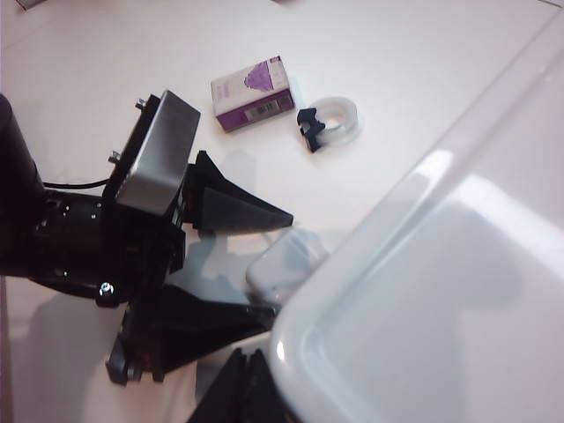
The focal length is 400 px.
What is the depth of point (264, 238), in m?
0.311
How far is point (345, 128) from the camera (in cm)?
33.8
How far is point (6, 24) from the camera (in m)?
0.790
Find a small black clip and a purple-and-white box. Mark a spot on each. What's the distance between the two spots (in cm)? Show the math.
Small black clip: pixel (306, 115), depth ≈ 34.9 cm
Purple-and-white box: pixel (251, 94), depth ≈ 37.1 cm
Offset in the image plane ≈ 5.5 cm
Depth offset = 37.1 − 34.9 = 2.2 cm
Straight-line distance = √(offset in the image plane² + depth offset²) = √(5.5² + 2.2²) = 5.9 cm
